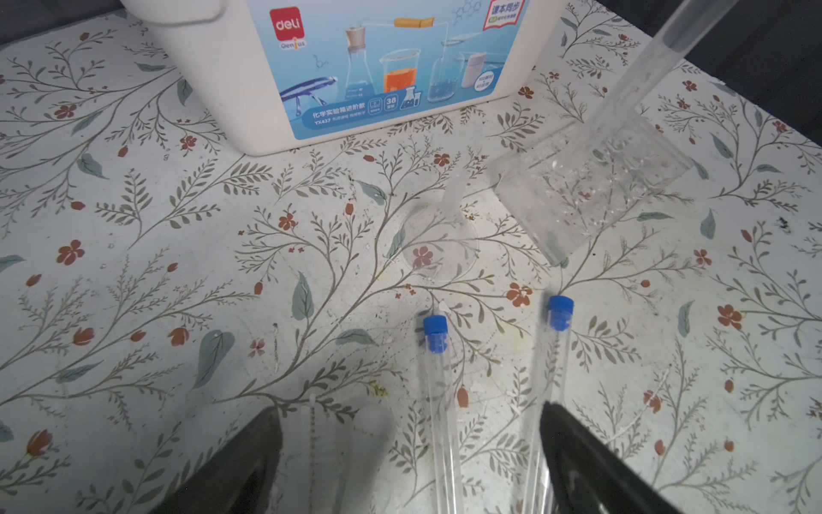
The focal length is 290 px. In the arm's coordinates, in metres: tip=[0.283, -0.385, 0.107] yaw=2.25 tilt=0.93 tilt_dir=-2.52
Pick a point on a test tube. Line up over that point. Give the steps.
Test tube: at (438, 348)
Spot straight below the gripper: (396, 417)
Error right in the picture ≈ 0.025 m
Error up in the picture ≈ 0.036 m
Picture right, in the arm's axes = (cos(yaw), sin(yaw)) = (cos(2.25), sin(2.25)) = (-0.628, 0.778)
Picture up, in the arm's axes = (-sin(yaw), cos(yaw)) = (-0.778, -0.628)
Move = error right × picture right + error up × picture up = 0.025 × (-0.628, 0.778) + 0.036 × (-0.778, -0.628) = (-0.044, -0.003) m
Target = tip + move = (0.283, -0.385) + (-0.044, -0.003) = (0.239, -0.388) m
Distance to move = √((-0.044)² + (-0.003)²) = 0.044 m
Lined up already (within 0.02 m)? 0.044 ≥ 0.02, so no
